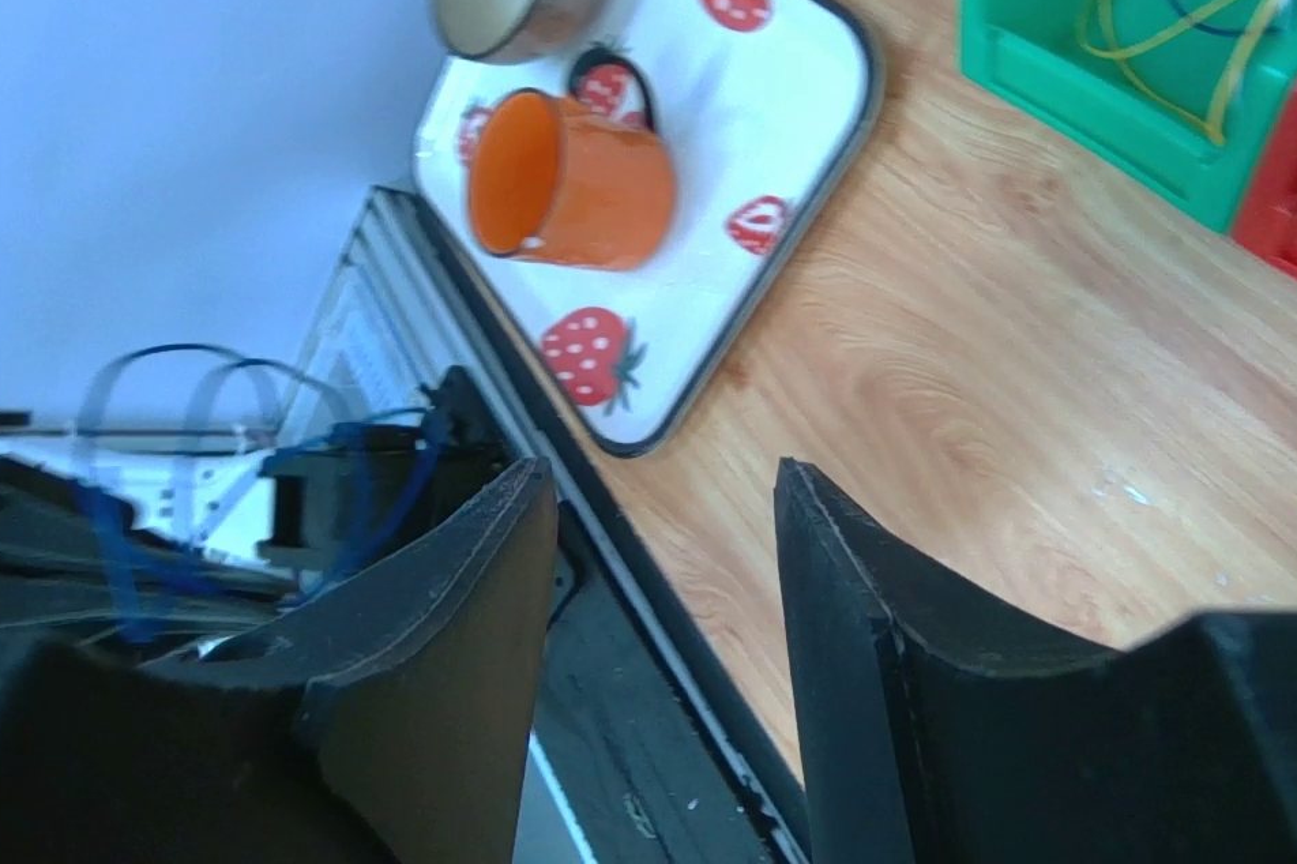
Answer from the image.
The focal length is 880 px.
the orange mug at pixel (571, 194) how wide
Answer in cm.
The physical width of the orange mug at pixel (571, 194) comes out to 8.1 cm.

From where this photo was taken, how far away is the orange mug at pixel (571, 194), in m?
Seen from the camera, the orange mug at pixel (571, 194) lies at a depth of 0.438 m.

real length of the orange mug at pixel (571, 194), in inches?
Measured along its longest side, the orange mug at pixel (571, 194) is about 4.5 in.

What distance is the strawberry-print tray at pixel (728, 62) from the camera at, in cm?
The range from the camera to the strawberry-print tray at pixel (728, 62) is 47.2 cm.

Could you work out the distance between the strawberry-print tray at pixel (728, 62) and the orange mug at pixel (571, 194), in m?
The direct distance between the strawberry-print tray at pixel (728, 62) and the orange mug at pixel (571, 194) works out to 0.117 m.

